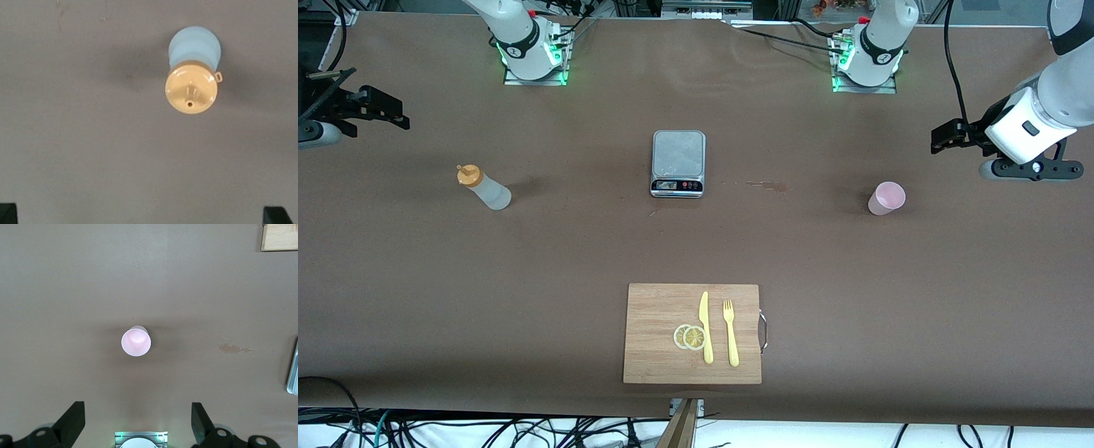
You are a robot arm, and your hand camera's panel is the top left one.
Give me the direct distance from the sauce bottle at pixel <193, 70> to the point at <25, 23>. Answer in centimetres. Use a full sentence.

A straight line from the sauce bottle at pixel <193, 70> to the point at <25, 23> would be 28.5 cm long.

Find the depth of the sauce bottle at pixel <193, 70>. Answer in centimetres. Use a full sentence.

The sauce bottle at pixel <193, 70> is at a depth of 41.3 cm.

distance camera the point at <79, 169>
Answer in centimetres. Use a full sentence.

The point at <79, 169> appears at a camera distance of 66.2 cm.

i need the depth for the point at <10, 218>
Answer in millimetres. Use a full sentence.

The depth of the point at <10, 218> is 152 mm.

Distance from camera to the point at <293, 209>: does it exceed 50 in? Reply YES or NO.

NO

